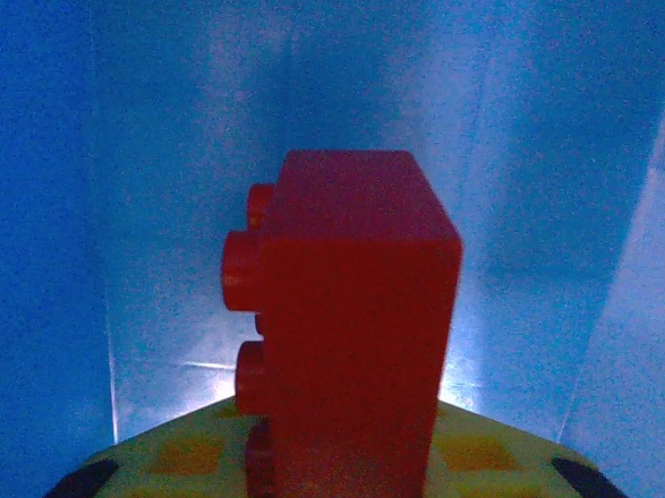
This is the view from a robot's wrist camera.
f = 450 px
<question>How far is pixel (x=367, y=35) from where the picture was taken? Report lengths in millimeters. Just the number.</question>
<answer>92</answer>
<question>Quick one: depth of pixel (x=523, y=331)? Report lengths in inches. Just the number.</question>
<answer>4.6</answer>
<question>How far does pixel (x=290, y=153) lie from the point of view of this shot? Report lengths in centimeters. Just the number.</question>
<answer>7.1</answer>
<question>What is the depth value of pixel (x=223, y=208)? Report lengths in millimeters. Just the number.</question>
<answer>104</answer>
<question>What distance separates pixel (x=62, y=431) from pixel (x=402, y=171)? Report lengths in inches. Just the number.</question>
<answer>3.7</answer>
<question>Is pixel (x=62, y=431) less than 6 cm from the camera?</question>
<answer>no</answer>
